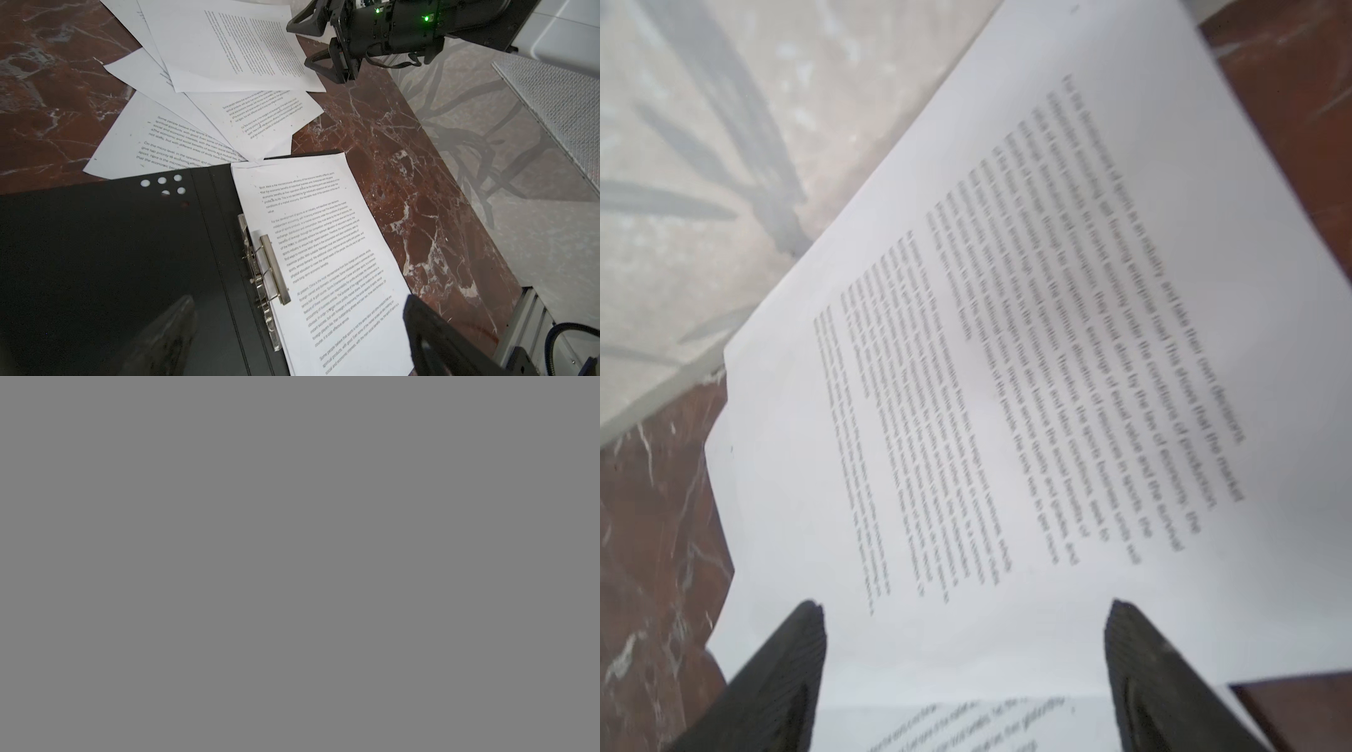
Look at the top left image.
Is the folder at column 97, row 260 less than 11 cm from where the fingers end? no
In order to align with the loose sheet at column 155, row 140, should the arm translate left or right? left
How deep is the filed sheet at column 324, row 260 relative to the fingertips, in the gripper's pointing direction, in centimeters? 14.7 cm
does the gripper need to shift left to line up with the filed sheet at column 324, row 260 no
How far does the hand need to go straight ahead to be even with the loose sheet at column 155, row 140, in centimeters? 18.1 cm
